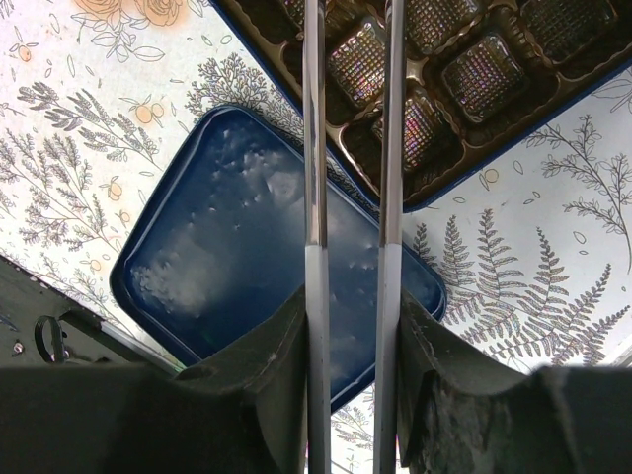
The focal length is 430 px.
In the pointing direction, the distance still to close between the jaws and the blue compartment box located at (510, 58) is 117 millimetres.
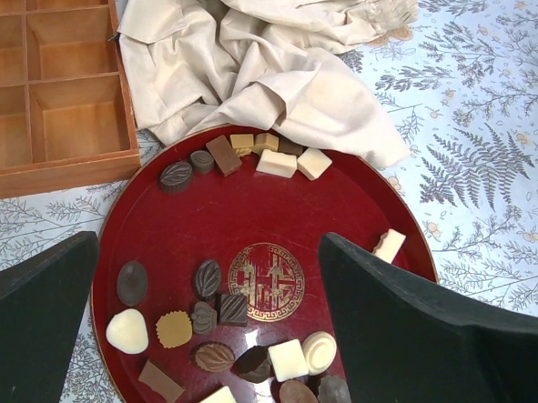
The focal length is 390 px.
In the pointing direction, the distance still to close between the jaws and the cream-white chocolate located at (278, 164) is 180 millimetres.
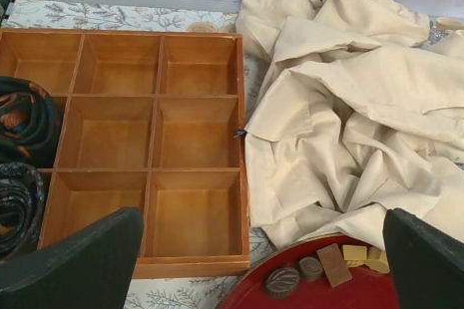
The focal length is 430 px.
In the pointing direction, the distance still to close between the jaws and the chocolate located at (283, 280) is 83 millimetres.
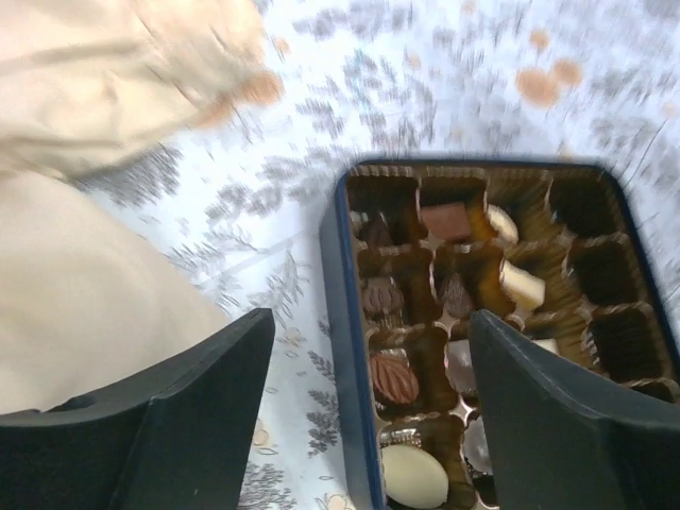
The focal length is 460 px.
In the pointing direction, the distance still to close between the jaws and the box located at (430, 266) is 70 millimetres.
